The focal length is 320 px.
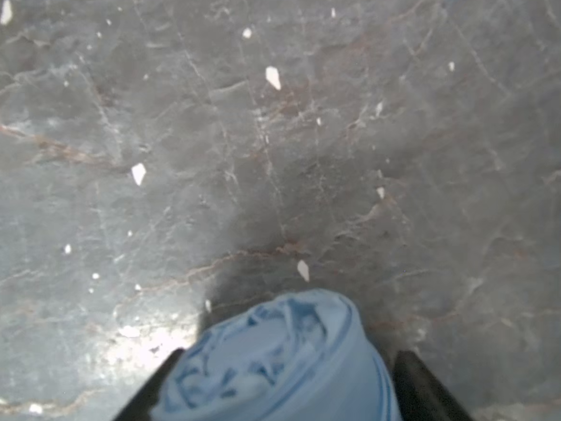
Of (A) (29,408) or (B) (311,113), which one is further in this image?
(A) (29,408)

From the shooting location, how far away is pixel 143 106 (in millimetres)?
100

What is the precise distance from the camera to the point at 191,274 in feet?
0.349

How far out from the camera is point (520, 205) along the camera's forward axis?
9.5cm

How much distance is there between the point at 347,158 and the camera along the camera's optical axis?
9.8cm

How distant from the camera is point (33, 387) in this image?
0.116 metres

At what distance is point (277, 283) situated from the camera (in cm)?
10.4

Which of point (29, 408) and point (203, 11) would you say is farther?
point (29, 408)

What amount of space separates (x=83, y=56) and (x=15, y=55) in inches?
0.85

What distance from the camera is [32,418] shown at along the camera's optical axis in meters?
0.117

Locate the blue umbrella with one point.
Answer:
(277, 389)

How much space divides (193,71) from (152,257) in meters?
0.056

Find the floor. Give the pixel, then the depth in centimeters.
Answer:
[502, 143], 9.3 centimeters

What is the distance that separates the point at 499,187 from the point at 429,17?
53 millimetres

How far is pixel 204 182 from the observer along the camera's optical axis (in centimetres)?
10.2

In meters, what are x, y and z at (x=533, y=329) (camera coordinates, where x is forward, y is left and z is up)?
(0.100, -0.080, -0.034)

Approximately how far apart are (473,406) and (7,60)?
17.8cm

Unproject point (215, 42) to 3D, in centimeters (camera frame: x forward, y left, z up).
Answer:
(9.6, 2.0, 4.8)
